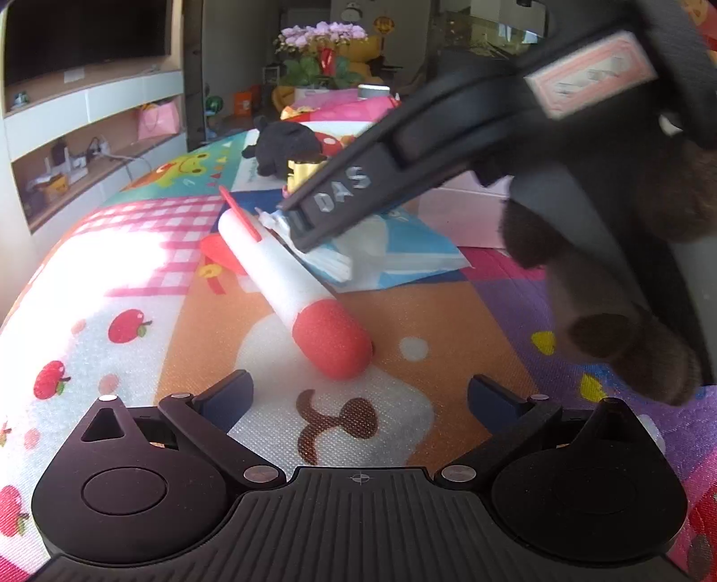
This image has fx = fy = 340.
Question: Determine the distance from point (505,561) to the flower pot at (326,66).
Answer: 158.2 cm

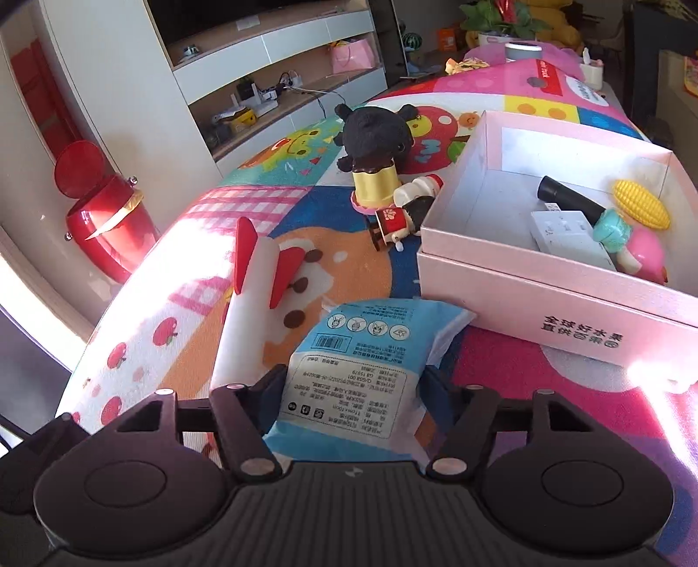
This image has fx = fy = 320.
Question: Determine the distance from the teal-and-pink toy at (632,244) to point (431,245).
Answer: 14.6 cm

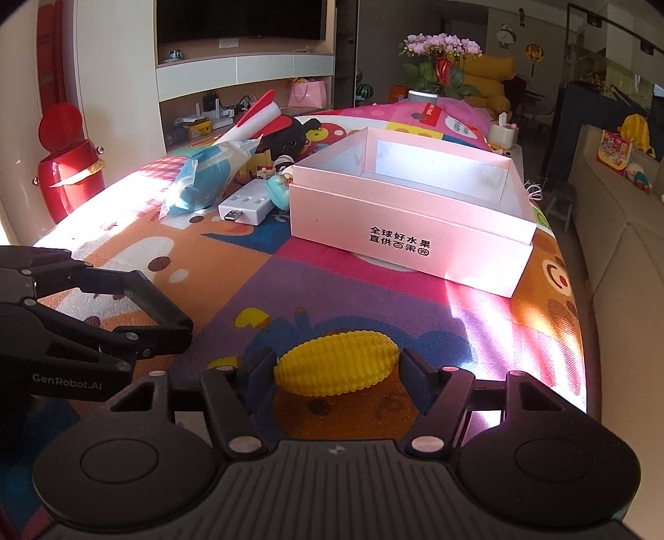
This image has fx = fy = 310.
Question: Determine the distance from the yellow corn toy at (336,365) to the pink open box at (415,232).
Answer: 14.0 cm

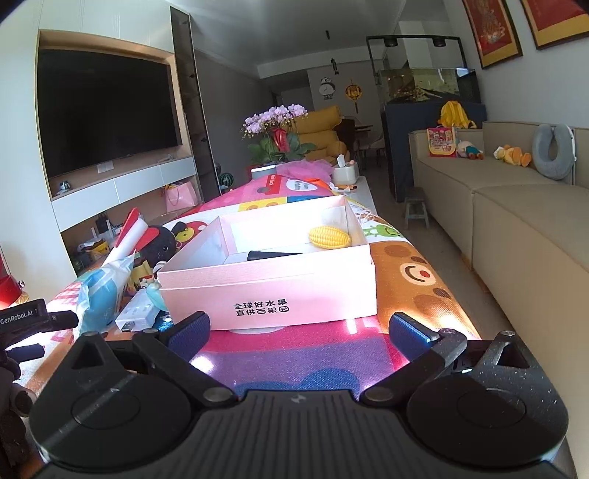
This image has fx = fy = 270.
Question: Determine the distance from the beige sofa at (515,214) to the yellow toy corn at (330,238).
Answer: 69.0 cm

